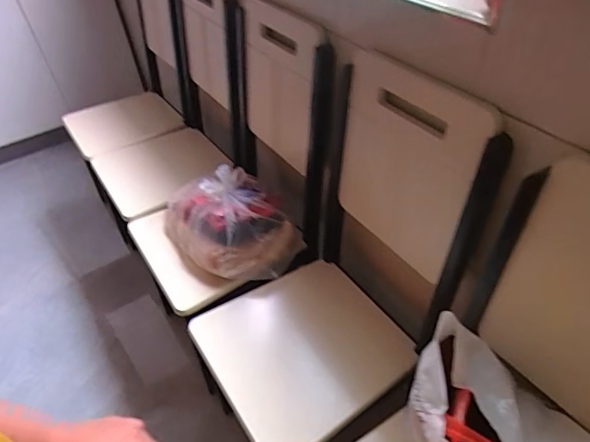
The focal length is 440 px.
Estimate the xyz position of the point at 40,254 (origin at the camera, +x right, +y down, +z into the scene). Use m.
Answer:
(-1.072, 0.141, 1.867)

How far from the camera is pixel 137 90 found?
6.733 feet

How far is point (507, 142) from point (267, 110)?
64.4cm

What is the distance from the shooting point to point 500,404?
56.8 centimetres

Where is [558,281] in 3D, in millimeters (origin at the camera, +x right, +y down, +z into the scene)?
(340, 78, 573)

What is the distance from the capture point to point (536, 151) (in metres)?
0.57

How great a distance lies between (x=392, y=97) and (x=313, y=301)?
489mm

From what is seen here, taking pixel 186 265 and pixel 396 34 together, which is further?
pixel 186 265

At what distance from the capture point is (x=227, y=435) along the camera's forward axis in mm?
1160

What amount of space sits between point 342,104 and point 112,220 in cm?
132.0

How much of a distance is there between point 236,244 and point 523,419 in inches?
25.13

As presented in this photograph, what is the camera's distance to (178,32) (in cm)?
138.3

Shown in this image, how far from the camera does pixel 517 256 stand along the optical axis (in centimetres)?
60.1

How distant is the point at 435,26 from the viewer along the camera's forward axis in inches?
26.52

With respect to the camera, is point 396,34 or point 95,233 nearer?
point 396,34

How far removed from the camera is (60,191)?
1961 millimetres

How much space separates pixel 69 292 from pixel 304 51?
141.1 cm

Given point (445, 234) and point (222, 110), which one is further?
point (222, 110)

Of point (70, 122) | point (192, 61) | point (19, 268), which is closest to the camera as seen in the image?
point (192, 61)

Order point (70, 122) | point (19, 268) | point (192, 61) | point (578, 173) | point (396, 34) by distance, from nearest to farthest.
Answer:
point (578, 173) < point (396, 34) < point (192, 61) < point (70, 122) < point (19, 268)

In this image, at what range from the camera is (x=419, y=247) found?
96.7cm

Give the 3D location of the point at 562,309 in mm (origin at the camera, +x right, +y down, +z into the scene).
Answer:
(352, 117, 584)

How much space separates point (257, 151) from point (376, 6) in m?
0.56
